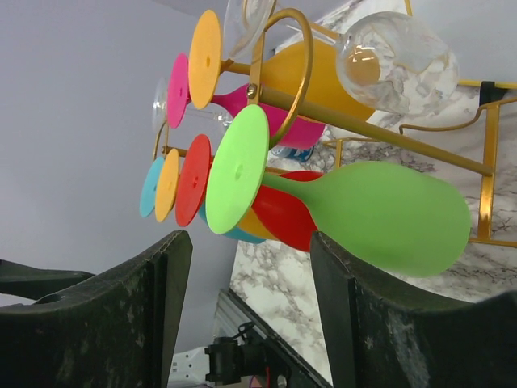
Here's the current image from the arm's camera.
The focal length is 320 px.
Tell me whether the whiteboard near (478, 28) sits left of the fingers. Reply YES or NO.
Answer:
NO
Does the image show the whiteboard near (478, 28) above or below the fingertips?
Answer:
above
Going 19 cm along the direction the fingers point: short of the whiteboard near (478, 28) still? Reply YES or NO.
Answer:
YES
